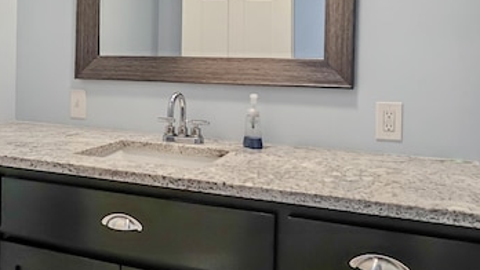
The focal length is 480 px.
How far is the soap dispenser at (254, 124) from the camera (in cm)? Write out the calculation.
Opposite edges: (252, 93), (252, 149)
Real size ≈ 19.5 cm
Size in pixels = 149 − 93 = 56 px
Depth = focal length × real size / size in pixels = 480 × 19.5 / 56 = 167.1 cm
